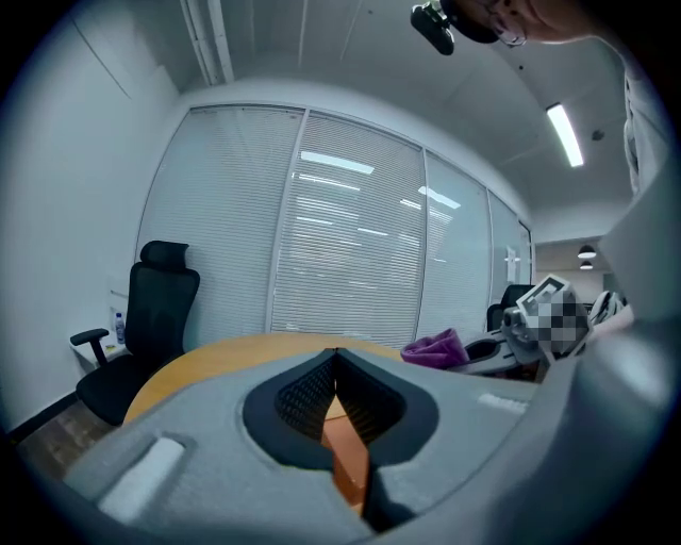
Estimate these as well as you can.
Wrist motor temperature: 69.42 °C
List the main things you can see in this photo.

A gripper, a wooden table, a purple cloth, black office chairs, a small bottle, glass panels with blinds, ceiling lights and part of a person are in view.

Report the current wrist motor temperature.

69.42 °C

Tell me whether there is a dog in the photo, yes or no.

No, there is no dog in view.

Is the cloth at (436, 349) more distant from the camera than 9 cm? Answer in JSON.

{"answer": true}

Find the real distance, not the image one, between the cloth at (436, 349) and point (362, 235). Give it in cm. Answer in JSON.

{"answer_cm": 101.0}

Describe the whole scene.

This is an office-like room with white walls and glass panels covered by blinds. A grey gripper with black jaws fills the foreground above a wooden table, with a purple cloth lying towards the right. A black chair stands on the left, and part of a person is visible at the upper right.

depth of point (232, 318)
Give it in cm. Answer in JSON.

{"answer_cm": 92.8}

